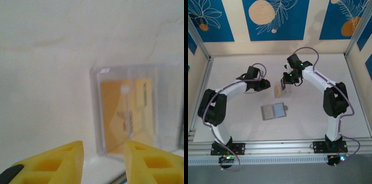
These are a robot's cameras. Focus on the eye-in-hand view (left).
Q1. am i left of the tan credit card at (126,111)
Write 1 for yes and 0 for no.
A1. 1

Q2. How far back from the lens is the tan credit card at (126,111)? Answer in millimetres. Leave out the unit.
A2. 165

